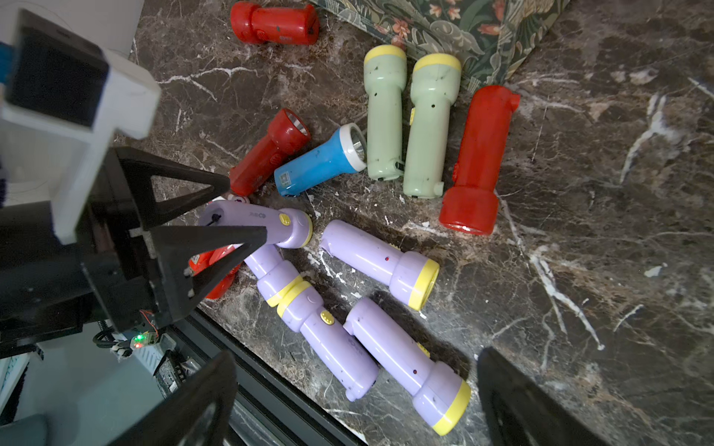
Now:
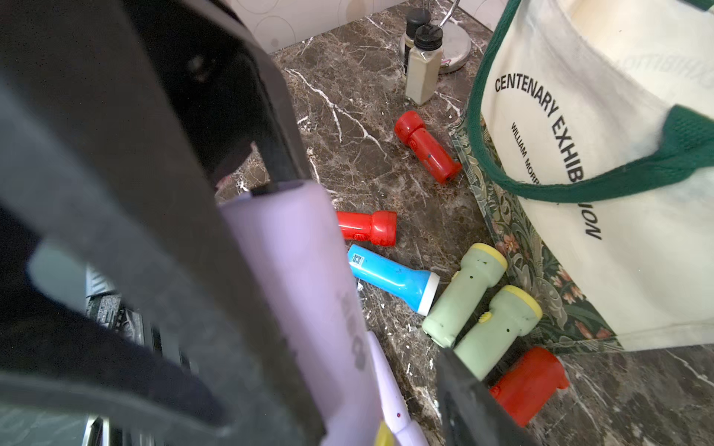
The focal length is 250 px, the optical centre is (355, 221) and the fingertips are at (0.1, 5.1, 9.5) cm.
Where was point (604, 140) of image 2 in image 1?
out of view
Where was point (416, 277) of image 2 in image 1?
[332, 144]
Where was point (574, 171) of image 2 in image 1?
out of view
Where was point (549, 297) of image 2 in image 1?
[448, 35]
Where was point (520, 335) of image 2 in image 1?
[450, 99]
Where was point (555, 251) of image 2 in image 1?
out of view
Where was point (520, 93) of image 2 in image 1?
out of view
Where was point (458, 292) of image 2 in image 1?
[376, 119]
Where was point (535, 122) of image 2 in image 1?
out of view
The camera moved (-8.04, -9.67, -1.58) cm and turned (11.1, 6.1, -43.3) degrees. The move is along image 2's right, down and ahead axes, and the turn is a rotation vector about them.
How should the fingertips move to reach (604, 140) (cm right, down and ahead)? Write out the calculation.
Same point in image 1: out of view, so can't triangulate
Estimated depth ≈ 15.8 cm
Right of the camera ≈ 15.8 cm
Down from the camera ≈ -4.8 cm
Offset = (right, down, depth) - fingertips = (15.8, -4.8, 15.8) - (0.1, 5.1, 9.5) = (15.7, -9.9, 6.3) cm
Is that point where the fingertips would close? no
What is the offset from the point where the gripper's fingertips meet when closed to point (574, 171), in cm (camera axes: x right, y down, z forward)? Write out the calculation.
Same point in image 1: out of view, so can't triangulate
Estimated depth ≈ 18.8 cm
Right of the camera ≈ 16.5 cm
Down from the camera ≈ -3.5 cm
Offset = (right, down, depth) - fingertips = (16.5, -3.5, 18.8) - (0.1, 5.1, 9.5) = (16.4, -8.6, 9.3) cm
Is that point where the fingertips would close? no
